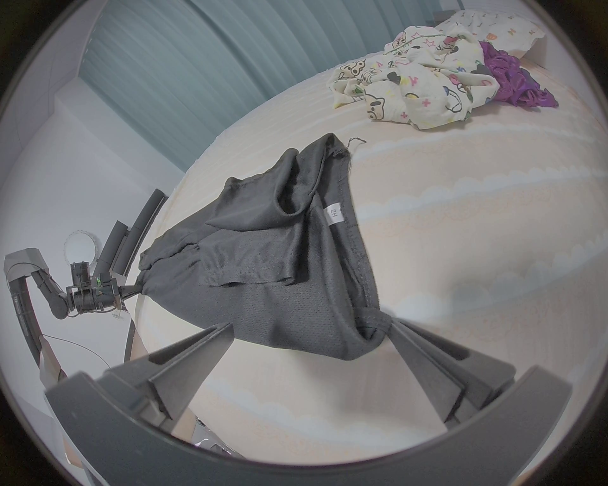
1. Is the spot at [184, 117] more remote from the camera than the spot at [372, 179]? Write 1 for yes and 0 for no.
1
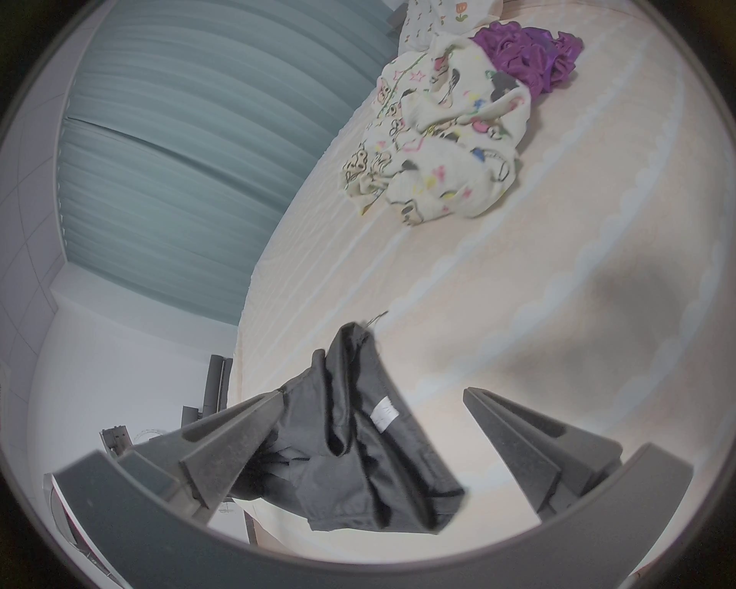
2. Is the spot at [209, 375] more remote from the camera than the spot at [497, 401]? Write 1 for yes and 0 for no.
1
